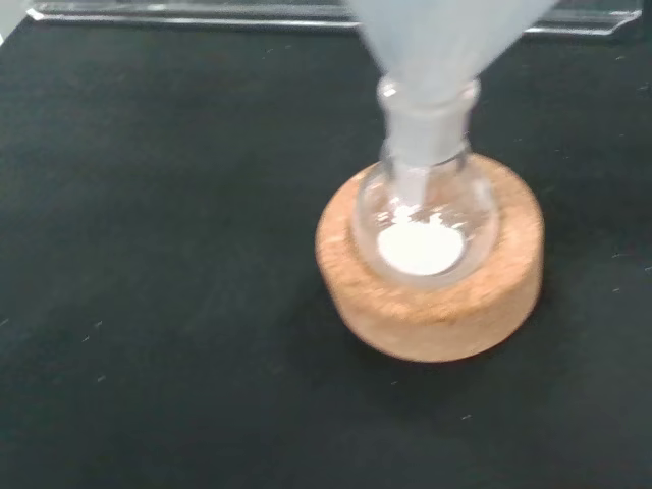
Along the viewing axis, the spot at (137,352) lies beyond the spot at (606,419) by 54mm.
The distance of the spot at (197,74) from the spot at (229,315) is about 174mm.
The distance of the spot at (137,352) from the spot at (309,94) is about 162mm.
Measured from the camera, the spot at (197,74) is 365mm away.
